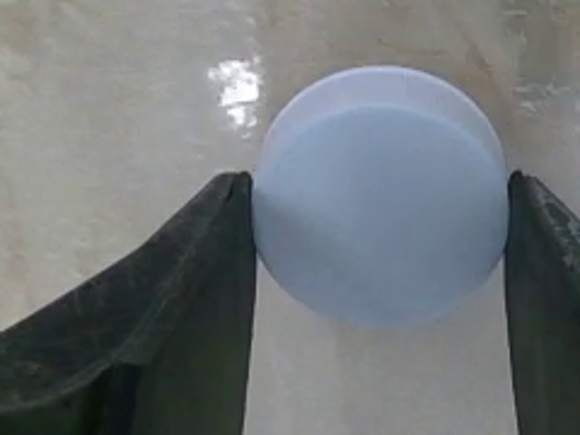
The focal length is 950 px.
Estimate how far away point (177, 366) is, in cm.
8.7
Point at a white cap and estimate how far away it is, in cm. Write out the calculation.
Pixel: (380, 182)
Endpoints: (380, 66), (380, 325)
Span in the image = 325 − 66 = 259 px
Actual span ≈ 4.0 cm
Distance from the camera = focal length × actual span / span in the image = 950 × 4.0 / 259 = 14.7 cm
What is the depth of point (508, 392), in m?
0.187
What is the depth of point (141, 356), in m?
0.079
